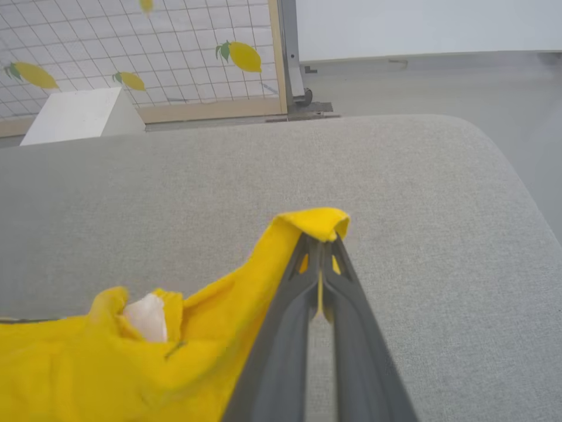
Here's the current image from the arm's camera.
1. I'd like the distance from the camera to the spot at (451, 21). Measure in centimeters.
88.8
2. The spot at (344, 203) and the spot at (65, 98): which one is nearer to the camera?
spot at (344, 203)
3. I need to know which is nearer the camera, the spot at (139, 50) or the spot at (1, 190).
spot at (1, 190)
